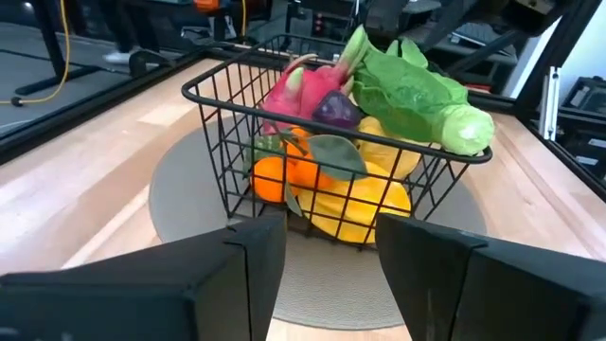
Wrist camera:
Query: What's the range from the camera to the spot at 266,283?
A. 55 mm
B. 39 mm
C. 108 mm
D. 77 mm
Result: D
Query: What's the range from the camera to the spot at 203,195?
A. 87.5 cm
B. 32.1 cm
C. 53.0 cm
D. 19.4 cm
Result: B
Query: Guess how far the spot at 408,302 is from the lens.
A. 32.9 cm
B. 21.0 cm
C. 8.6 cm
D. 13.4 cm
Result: C
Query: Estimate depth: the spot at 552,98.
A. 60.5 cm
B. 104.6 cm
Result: A
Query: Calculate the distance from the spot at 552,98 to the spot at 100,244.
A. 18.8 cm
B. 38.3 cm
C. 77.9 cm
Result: C
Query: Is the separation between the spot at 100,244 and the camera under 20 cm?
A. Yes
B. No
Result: B
